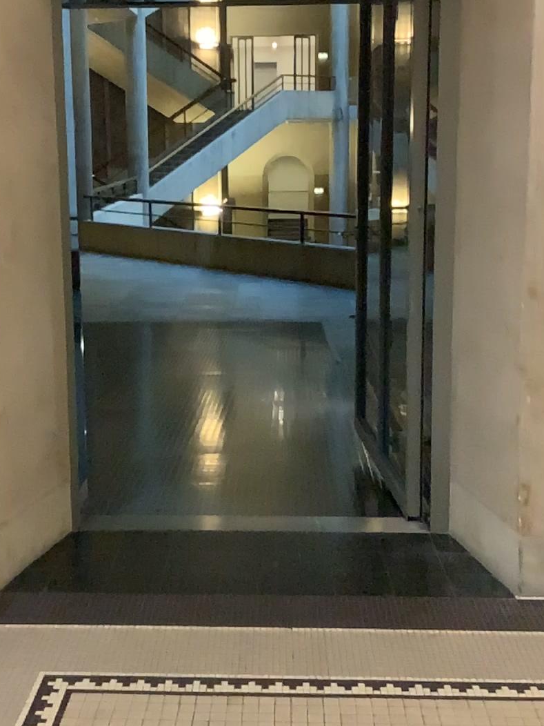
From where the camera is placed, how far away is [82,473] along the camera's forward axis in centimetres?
498

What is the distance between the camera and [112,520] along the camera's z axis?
4555mm

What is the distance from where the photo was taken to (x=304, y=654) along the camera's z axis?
11.0 ft

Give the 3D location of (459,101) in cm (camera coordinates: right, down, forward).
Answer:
(68, -96, 400)

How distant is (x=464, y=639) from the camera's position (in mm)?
3453

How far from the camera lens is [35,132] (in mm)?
3808

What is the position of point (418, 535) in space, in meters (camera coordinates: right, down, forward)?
(0.57, 0.68, 4.41)

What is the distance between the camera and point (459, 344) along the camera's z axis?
418 cm

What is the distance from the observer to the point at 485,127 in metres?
3.88

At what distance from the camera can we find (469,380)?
413 centimetres

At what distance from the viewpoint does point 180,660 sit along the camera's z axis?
332 cm

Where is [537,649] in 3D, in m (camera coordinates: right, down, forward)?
(0.79, 0.85, 3.38)
